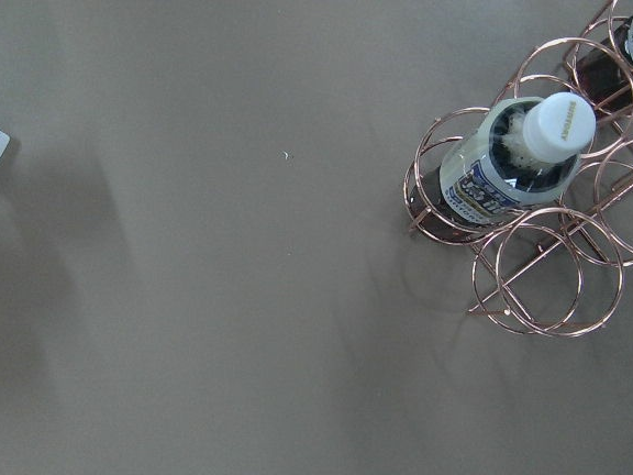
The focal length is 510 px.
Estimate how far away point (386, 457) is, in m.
0.435
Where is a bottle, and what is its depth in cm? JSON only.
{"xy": [519, 162], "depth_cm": 27.3}
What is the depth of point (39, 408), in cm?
43.0
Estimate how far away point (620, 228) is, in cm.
46.4
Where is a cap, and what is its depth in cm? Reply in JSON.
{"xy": [561, 123], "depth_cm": 24.6}
